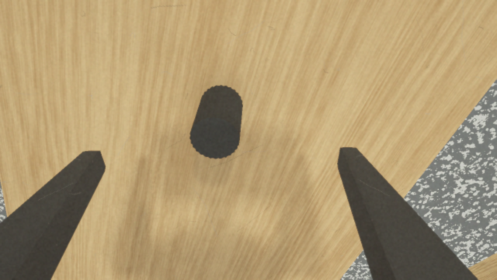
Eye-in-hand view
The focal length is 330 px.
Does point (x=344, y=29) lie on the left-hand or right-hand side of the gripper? Right!
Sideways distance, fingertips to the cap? Estimate: 3 millimeters left.
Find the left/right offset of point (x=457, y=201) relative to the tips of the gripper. Around 124 millimeters right.
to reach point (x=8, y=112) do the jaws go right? nope
